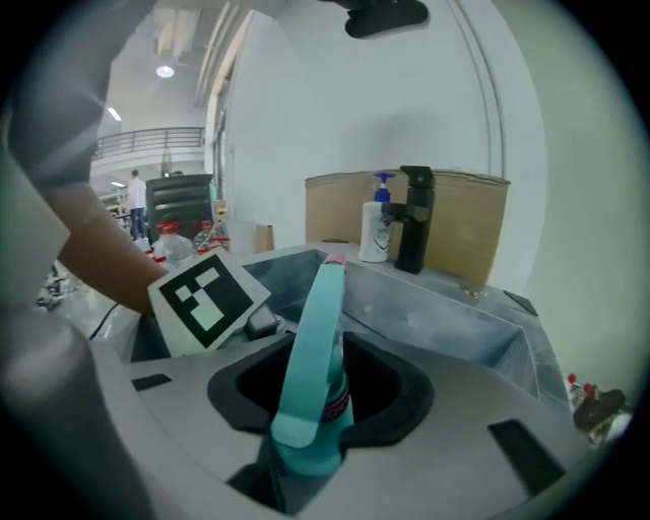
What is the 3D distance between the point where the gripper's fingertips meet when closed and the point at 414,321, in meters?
0.211

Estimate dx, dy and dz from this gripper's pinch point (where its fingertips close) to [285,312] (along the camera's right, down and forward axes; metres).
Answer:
(-0.081, 0.077, 0.237)

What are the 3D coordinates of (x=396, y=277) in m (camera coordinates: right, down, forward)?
(0.123, 0.036, 0.244)

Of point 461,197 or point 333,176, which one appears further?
point 333,176

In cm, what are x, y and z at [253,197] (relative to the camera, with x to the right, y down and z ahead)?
(-53.7, -45.5, 108.0)

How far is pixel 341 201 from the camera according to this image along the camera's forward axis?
488mm

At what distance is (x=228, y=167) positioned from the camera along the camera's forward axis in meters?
1.508

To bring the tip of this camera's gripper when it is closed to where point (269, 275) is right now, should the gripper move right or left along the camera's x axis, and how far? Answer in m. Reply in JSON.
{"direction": "left", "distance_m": 0.107}

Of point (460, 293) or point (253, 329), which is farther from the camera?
point (460, 293)

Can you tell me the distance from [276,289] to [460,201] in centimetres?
43.7

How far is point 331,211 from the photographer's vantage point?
1.741 ft

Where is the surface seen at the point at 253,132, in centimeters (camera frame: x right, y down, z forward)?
(-52.3, -92.8, 90.6)

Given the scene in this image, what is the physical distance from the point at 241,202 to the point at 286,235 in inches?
35.06

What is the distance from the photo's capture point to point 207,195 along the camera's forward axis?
97.8 cm

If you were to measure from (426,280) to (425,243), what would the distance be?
6.8 cm

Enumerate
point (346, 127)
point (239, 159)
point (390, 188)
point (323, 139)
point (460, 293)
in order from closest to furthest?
point (460, 293)
point (390, 188)
point (346, 127)
point (323, 139)
point (239, 159)

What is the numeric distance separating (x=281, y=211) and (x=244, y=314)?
0.781 meters

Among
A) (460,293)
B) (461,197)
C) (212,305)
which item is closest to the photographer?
(212,305)

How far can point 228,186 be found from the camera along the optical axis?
162.2 centimetres

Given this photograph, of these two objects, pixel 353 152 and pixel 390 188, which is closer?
pixel 390 188

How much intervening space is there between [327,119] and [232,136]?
160.9 centimetres

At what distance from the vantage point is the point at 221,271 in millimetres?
107

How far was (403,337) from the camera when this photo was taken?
24.7 centimetres

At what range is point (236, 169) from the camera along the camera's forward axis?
1315 millimetres

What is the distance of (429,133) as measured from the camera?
25.9 cm

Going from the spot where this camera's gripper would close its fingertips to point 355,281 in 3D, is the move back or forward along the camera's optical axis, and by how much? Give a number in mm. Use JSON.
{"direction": "forward", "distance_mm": 201}

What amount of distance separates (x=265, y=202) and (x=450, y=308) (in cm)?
103.9
